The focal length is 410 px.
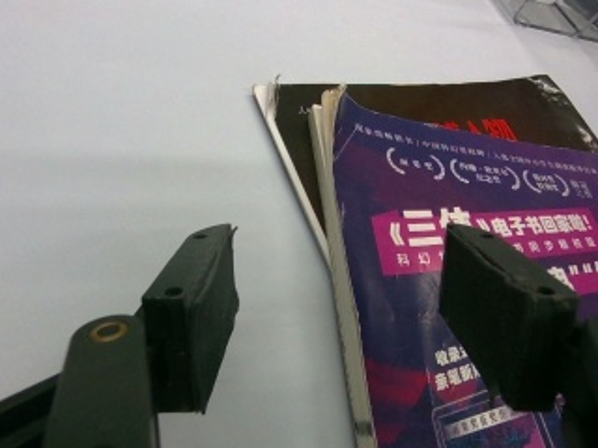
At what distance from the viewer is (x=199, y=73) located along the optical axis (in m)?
0.186

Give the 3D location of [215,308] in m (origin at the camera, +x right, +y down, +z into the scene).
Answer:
(-0.017, 0.017, 0.083)

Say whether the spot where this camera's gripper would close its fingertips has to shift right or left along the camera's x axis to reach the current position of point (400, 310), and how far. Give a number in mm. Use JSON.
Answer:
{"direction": "right", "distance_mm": 24}

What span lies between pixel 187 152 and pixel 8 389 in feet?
0.315

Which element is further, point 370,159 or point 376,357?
point 370,159

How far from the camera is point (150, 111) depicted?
16.6 centimetres

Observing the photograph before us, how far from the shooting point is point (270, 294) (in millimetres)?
142

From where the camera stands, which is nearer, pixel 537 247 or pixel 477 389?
pixel 477 389

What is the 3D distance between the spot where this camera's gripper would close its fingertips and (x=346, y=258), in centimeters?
3.3

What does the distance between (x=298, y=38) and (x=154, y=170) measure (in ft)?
0.401

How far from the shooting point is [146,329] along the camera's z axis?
0.223 feet

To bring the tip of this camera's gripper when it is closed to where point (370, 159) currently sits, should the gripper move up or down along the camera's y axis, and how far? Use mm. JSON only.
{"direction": "up", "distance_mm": 35}

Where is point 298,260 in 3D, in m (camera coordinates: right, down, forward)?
(0.000, 0.014, 0.152)

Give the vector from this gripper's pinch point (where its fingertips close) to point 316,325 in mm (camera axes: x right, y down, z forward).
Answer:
(-6, 28, 28)

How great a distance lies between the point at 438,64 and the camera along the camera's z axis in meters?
0.257

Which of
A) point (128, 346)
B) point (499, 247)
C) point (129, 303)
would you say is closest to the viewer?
point (128, 346)

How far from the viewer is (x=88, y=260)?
0.420 feet

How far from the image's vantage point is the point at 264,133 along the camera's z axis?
180mm

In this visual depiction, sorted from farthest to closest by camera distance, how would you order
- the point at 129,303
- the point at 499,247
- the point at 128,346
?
the point at 129,303 → the point at 499,247 → the point at 128,346

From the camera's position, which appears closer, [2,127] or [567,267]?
[2,127]

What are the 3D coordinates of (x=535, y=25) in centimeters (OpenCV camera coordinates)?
(20.1, -16.9, 33.7)

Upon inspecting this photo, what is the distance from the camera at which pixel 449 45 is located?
0.904 feet

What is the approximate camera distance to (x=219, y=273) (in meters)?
0.084

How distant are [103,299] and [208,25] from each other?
14.9 centimetres

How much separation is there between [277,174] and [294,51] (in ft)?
0.282

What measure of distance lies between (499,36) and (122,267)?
0.321 meters

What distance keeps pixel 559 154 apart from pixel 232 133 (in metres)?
0.174
